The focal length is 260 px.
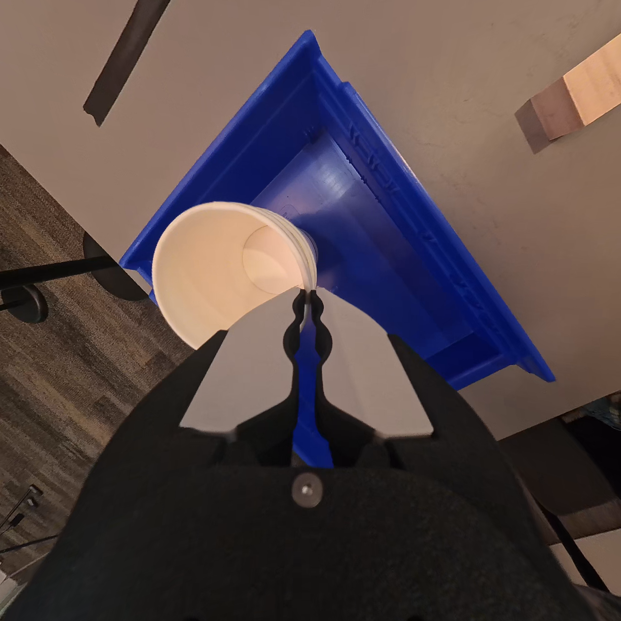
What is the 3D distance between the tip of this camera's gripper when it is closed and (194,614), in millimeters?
120

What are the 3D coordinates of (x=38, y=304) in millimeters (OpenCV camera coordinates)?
(-1382, -30, 1322)

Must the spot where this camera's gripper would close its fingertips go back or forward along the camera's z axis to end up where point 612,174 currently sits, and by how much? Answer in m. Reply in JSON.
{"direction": "forward", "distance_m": 0.080}

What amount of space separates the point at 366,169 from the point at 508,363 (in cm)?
21.8

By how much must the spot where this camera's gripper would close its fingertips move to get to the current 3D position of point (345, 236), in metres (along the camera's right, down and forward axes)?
(0.038, -0.068, 0.132)

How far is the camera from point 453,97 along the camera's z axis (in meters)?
0.224

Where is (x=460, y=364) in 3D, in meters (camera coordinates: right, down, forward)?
(0.152, 0.055, 0.265)

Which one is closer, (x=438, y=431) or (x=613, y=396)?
(x=438, y=431)

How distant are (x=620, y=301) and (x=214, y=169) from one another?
0.389 metres

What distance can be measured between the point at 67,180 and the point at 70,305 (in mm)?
1400

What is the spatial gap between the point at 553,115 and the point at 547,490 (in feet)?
1.615

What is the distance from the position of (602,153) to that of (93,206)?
0.515 metres

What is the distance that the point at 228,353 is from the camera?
0.279 ft

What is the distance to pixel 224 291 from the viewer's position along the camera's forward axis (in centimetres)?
17.0

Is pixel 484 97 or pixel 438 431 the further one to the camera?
pixel 484 97

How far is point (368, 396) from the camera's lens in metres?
0.072

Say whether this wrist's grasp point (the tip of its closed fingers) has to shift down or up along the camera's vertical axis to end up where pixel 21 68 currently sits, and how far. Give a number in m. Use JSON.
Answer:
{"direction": "up", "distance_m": 0.247}

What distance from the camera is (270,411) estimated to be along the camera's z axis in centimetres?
6.7

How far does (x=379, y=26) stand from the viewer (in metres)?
0.217

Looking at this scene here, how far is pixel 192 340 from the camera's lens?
155mm

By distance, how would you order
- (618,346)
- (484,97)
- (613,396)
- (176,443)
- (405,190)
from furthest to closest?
(613,396)
(618,346)
(484,97)
(405,190)
(176,443)

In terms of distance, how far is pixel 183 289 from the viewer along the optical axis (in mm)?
154

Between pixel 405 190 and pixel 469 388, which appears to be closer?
pixel 405 190

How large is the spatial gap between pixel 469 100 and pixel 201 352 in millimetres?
293

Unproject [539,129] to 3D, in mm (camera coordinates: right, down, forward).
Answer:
(195, -154, 222)

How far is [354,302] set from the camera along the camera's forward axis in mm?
297

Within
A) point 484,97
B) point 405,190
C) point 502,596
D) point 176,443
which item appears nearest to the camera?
point 502,596
